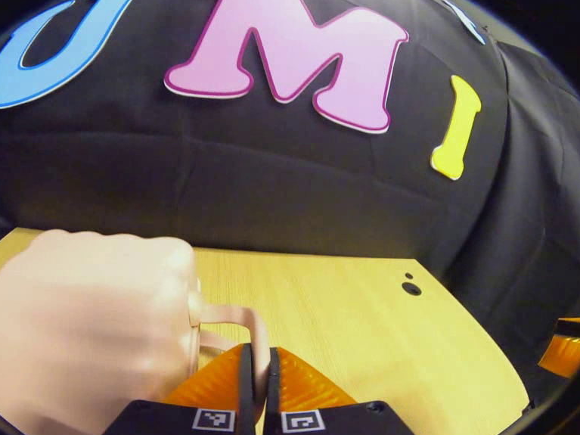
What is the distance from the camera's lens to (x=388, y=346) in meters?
0.33

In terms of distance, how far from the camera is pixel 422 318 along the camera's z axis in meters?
0.41

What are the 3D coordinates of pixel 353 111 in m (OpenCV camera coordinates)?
(0.106, -0.195, 0.350)

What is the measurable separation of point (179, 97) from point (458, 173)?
626mm

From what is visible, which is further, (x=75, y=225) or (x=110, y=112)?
(x=75, y=225)

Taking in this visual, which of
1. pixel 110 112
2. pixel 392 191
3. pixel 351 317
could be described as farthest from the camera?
pixel 392 191

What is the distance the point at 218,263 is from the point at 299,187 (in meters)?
0.22

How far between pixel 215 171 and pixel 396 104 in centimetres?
34.6

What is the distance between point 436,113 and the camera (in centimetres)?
40.0

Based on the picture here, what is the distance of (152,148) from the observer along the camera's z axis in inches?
11.83

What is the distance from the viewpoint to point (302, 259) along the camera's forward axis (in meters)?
0.53

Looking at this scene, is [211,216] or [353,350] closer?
[353,350]

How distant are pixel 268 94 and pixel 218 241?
32.2 centimetres

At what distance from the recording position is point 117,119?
25.1cm

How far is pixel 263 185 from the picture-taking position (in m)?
0.40

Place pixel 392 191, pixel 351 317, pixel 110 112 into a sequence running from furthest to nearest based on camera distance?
pixel 392 191 > pixel 351 317 > pixel 110 112

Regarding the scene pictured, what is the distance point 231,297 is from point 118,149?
32.4 cm

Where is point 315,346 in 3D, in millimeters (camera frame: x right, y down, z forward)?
(43, 212, 307)

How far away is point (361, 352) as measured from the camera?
308mm

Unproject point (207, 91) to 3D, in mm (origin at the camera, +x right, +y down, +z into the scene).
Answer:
(-103, -195, 272)

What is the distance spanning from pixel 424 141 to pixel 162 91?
0.48 metres

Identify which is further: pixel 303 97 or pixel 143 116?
pixel 303 97

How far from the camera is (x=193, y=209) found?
1.299 feet
